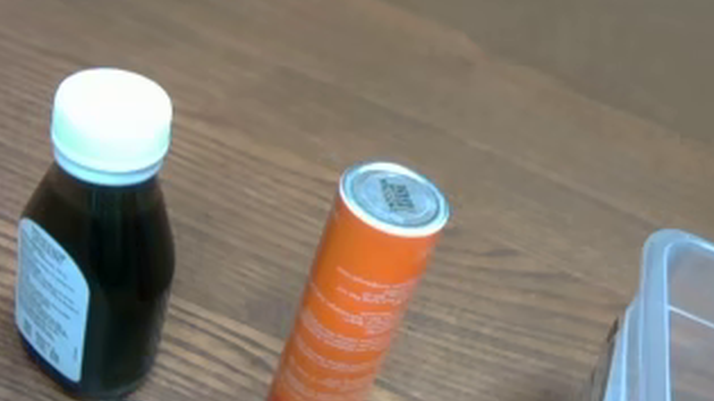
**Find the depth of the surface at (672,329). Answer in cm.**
approx. 26.9 cm

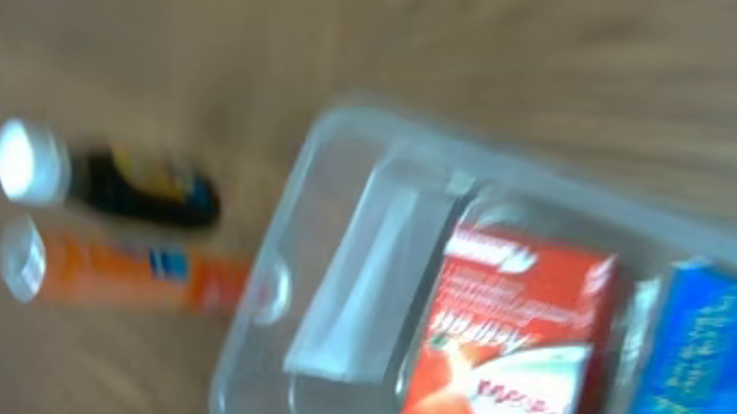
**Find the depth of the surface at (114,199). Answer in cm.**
approx. 38.1 cm

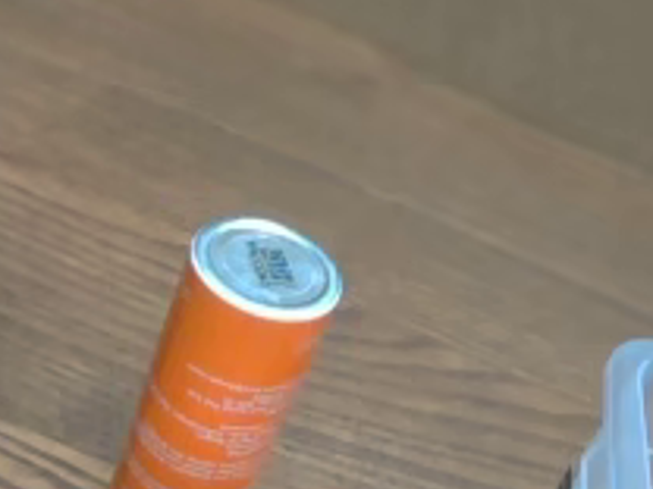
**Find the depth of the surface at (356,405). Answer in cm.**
approx. 36.6 cm

